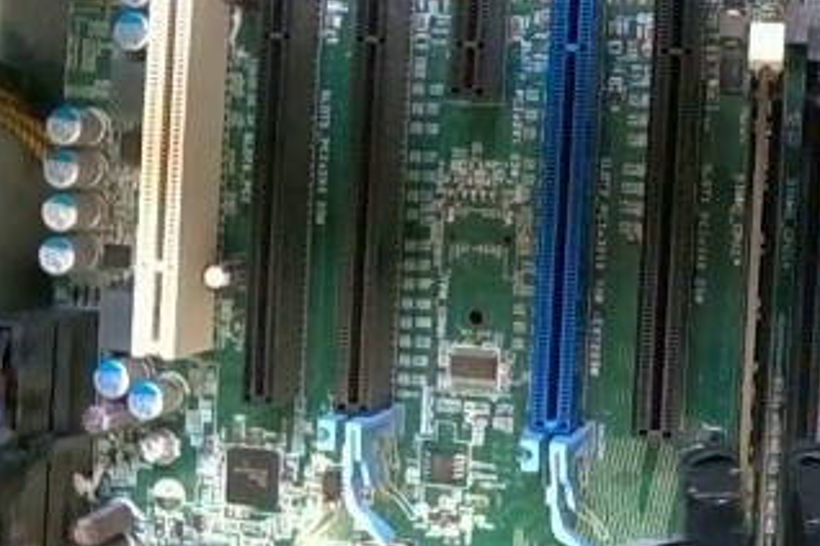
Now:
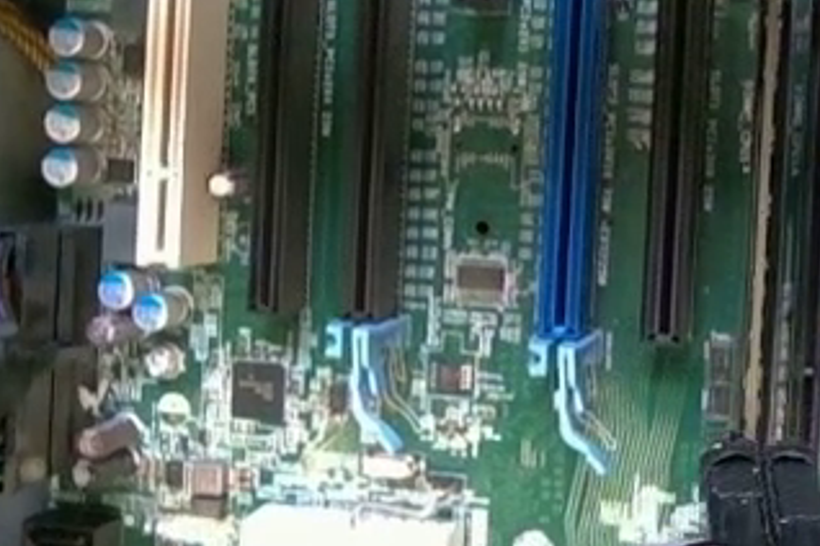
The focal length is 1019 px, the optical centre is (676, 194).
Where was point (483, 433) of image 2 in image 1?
[476, 522]
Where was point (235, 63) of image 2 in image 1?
[231, 151]
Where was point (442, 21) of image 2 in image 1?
[435, 112]
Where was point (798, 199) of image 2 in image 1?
[788, 293]
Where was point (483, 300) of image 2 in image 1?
[476, 388]
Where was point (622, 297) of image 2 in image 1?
[614, 389]
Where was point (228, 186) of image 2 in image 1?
[223, 278]
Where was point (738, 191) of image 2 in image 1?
[730, 284]
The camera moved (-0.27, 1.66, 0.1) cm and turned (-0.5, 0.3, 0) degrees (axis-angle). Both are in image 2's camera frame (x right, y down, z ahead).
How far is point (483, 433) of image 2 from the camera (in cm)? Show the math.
Same point in image 1: (476, 522)
Lens distortion: small
Corrected for the turn = (476, 522) rotated by (0.5, -0.3, 0) degrees = (471, 513)
Disparity in y = 513 - 433 = 80 px
Pixels from centre = 513 - 194 = 319 px
Depth = (focal length * move down - pixels from centre * move ahead) / disparity = (1019 * 1.66 - 319 * 0.1) / 80 = (1691.54 - 31.9) / 80 = 1659.64 / 80 = 20.7 cm
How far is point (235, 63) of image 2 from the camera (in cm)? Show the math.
Same point in image 1: (231, 151)
Lens distortion: small
Corrected for the turn = (231, 151) rotated by (0.5, -0.3, 0) degrees = (224, 142)
Disparity in y = 142 - 63 = 79 px
Pixels from centre = 142 - 194 = -52 px
Depth = (focal length * move down - pixels from centre * move ahead) / disparity = (1019 * 1.66 - (-52) * 0.1) / 79 = (1691.54 - (-5.2)) / 79 = 1696.74 / 79 = 21.5 cm
